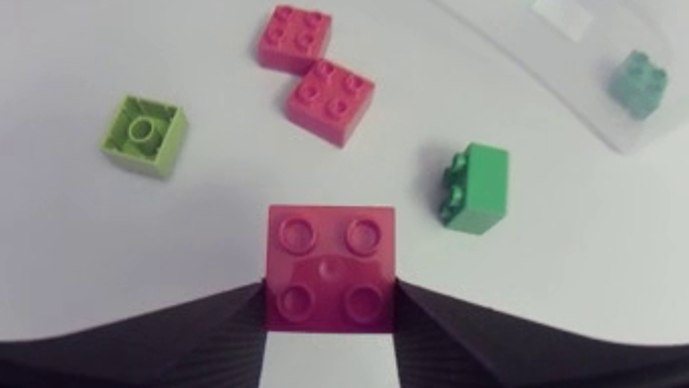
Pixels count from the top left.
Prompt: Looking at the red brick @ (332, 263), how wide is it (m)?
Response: 0.030 metres.

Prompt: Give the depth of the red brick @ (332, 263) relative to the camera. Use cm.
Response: 10.4 centimetres.

